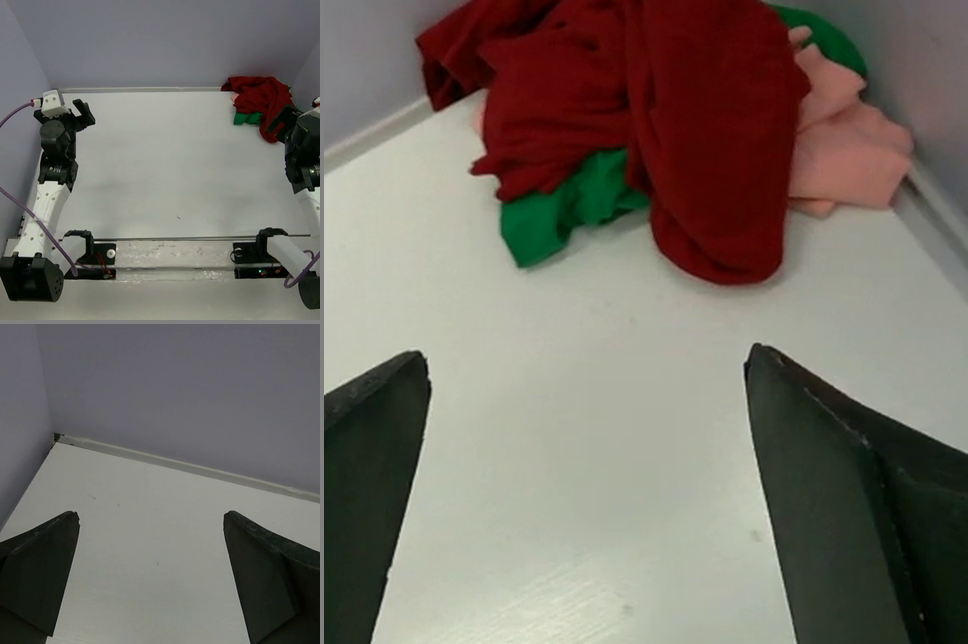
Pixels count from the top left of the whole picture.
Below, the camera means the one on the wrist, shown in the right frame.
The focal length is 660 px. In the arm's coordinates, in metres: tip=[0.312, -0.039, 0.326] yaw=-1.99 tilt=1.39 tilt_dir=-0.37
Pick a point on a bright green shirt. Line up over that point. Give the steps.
Bright green shirt: pixel (565, 206)
Spot straight below the gripper: (732, 539)
Gap right in the picture ≈ -0.097 m
Gap up in the picture ≈ 0.229 m
Picture right, in the arm's axes = (cos(yaw), sin(yaw)) = (cos(-1.99), sin(-1.99)) = (-0.407, -0.913)
Picture up, in the arm's axes = (-sin(yaw), cos(yaw)) = (0.913, -0.407)
Move = gap right * picture right + gap up * picture up = -0.097 * (-0.407, -0.913) + 0.229 * (0.913, -0.407) = (0.249, -0.005) m
Target = tip + move = (0.312, -0.039) + (0.249, -0.005) = (0.561, -0.044) m
Distance to move = sqrt(0.249^2 + (-0.005)^2) = 0.249 m
Lined up before the move (within 0.02 m)? 0.249 >= 0.02, so no
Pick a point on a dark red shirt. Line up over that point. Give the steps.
Dark red shirt: pixel (649, 91)
Spot straight below the gripper: (732, 539)
Gap right in the picture ≈ -0.014 m
Gap up in the picture ≈ 0.249 m
Picture right, in the arm's axes = (cos(yaw), sin(yaw)) = (cos(-1.99), sin(-1.99)) = (-0.407, -0.913)
Picture up, in the arm's axes = (-sin(yaw), cos(yaw)) = (0.913, -0.407)
Move = gap right * picture right + gap up * picture up = -0.014 * (-0.407, -0.913) + 0.249 * (0.913, -0.407) = (0.233, -0.089) m
Target = tip + move = (0.312, -0.039) + (0.233, -0.089) = (0.545, -0.128) m
Distance to move = sqrt(0.233^2 + (-0.089)^2) = 0.249 m
Lined up before the move (within 0.02 m)? 0.249 >= 0.02, so no
